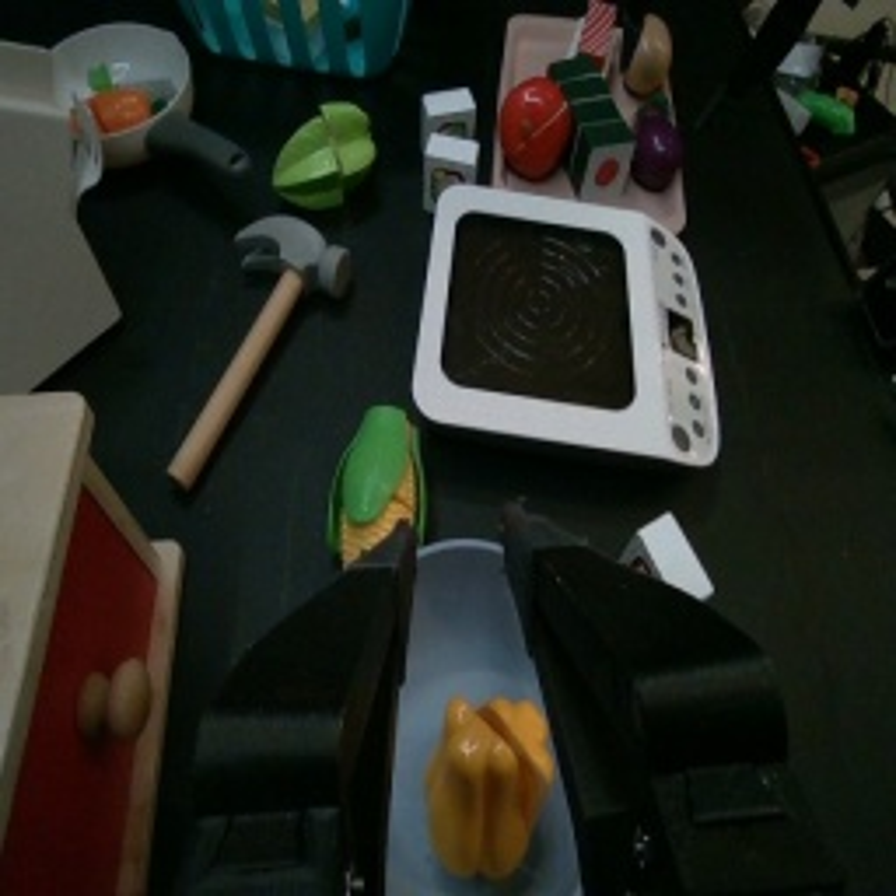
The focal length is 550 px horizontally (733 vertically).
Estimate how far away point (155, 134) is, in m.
0.381
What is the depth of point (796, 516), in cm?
30.9
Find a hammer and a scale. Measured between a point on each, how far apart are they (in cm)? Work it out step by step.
Hammer: at (253, 334), depth ≈ 32.4 cm
Scale: at (568, 323), depth ≈ 31.2 cm
Offset across the image ≈ 18.4 cm
Depth offset = 32.4 − 31.2 = 1.2 cm
Distance = √(offset across the image² + depth offset²) = √(18.4² + 1.2²) = 18.4 cm
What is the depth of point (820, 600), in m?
0.291
